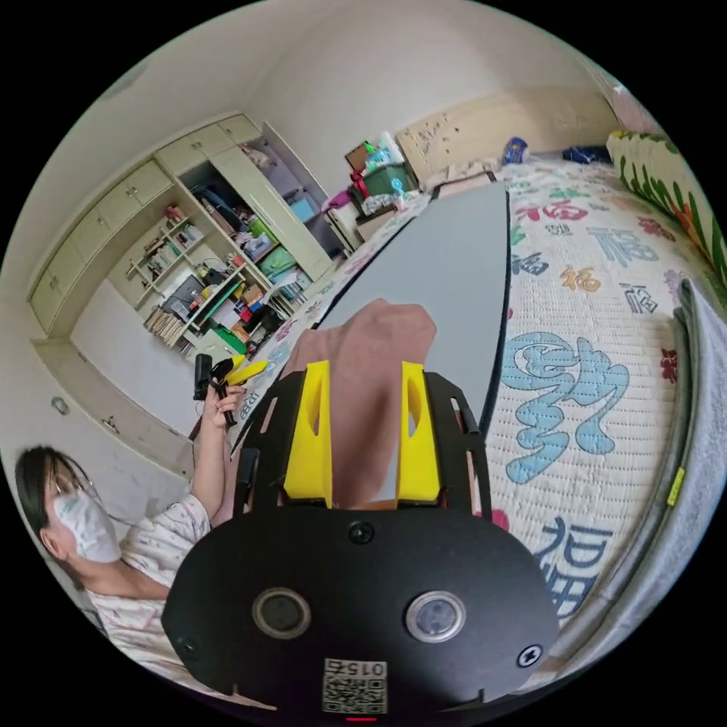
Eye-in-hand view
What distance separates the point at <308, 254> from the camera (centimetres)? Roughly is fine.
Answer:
Around 280 cm.
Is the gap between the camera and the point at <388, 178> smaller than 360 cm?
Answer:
Yes.
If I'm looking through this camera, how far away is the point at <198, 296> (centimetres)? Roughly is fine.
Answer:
Around 204 cm.
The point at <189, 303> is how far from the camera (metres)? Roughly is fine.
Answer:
Around 2.18 m.
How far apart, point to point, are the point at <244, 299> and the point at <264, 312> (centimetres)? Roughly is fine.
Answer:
Around 33 cm.
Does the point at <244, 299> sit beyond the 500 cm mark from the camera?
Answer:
No.
